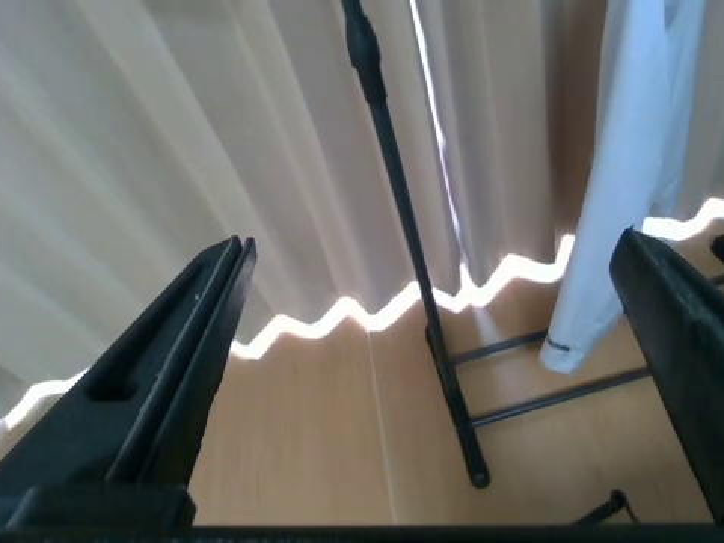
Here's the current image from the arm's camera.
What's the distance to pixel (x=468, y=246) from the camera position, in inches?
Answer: Roughly 43.4 inches.
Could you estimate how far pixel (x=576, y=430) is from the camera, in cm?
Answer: I'd say 94.0 centimetres.
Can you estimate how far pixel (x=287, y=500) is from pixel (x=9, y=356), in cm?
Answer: They're about 76.4 centimetres apart.
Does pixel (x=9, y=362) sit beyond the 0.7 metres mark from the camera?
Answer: yes
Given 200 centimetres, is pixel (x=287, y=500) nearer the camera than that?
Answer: yes
